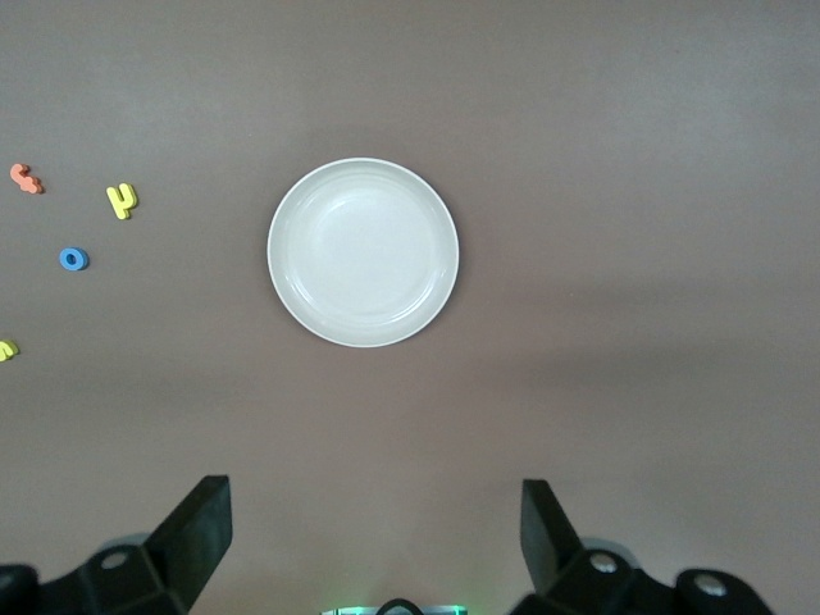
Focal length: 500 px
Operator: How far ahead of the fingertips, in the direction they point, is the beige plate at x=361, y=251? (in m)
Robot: ~0.383 meters
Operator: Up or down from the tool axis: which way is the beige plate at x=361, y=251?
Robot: up
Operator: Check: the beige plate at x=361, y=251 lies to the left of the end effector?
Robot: yes
